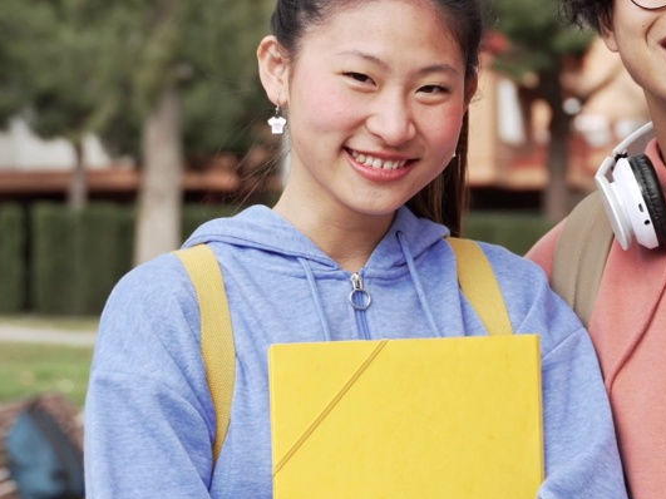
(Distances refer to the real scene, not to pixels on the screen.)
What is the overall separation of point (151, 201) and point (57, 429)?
17.0m

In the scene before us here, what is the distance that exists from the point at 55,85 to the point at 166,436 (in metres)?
30.3

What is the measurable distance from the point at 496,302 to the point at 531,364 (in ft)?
0.48

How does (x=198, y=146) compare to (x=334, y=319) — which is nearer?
(x=334, y=319)

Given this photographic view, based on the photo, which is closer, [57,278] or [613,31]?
[613,31]

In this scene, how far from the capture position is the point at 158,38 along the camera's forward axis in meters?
23.5

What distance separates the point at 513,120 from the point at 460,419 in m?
34.0

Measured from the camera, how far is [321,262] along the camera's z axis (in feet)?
6.91

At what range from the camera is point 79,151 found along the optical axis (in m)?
37.1

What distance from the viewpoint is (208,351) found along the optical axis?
1955 mm

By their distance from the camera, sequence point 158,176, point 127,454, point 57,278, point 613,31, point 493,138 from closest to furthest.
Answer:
1. point 127,454
2. point 613,31
3. point 158,176
4. point 57,278
5. point 493,138

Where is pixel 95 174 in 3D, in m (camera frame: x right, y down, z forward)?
(-5.98, -1.90, 43.63)

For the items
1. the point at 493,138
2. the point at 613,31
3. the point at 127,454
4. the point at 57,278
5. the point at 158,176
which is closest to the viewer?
the point at 127,454

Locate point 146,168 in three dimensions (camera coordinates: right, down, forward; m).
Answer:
(-2.71, -1.19, 25.05)

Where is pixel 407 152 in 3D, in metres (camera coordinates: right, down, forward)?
(0.09, -0.12, 2.07)

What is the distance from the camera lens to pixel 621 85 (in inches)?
1025

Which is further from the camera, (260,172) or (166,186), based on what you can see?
(166,186)

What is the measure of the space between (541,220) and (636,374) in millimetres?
25934

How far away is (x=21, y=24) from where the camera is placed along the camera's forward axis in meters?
32.6

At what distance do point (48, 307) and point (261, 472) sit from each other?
27654 mm

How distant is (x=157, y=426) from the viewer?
188cm

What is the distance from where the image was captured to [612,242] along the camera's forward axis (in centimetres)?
236

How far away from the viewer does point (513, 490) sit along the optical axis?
2003 millimetres
